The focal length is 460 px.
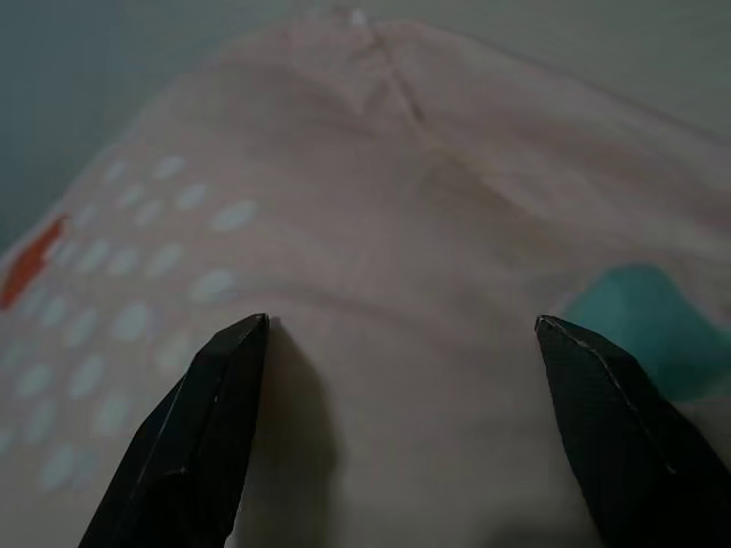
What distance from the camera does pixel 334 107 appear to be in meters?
0.186

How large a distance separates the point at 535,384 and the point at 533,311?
1.9cm

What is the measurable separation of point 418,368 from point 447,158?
76mm

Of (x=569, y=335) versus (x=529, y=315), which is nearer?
(x=569, y=335)

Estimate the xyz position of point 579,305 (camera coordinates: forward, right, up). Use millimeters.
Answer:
(114, 53, -9)

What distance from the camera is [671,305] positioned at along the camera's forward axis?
10.7 cm

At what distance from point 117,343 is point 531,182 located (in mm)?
132

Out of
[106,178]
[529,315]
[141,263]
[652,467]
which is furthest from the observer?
[106,178]

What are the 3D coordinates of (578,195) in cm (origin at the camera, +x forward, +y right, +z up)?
(13.6, 6.2, 2.1)

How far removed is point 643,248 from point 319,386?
0.291 ft

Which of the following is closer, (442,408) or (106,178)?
(442,408)

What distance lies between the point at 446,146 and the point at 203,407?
0.390 ft

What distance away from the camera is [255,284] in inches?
5.01

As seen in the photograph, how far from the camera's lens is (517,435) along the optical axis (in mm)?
99

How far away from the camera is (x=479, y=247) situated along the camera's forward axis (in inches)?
4.84

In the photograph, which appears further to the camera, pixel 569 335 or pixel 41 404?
pixel 41 404

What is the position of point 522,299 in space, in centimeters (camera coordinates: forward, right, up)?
(11.6, 3.9, -0.8)

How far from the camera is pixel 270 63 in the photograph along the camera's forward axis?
0.738 ft

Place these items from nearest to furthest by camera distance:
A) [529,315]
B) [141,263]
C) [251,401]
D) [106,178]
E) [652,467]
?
1. [652,467]
2. [251,401]
3. [529,315]
4. [141,263]
5. [106,178]

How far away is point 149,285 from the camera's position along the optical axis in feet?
0.456

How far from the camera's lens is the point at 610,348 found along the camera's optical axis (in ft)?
0.286

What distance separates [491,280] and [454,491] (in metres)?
0.051

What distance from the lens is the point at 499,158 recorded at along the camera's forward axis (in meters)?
0.154
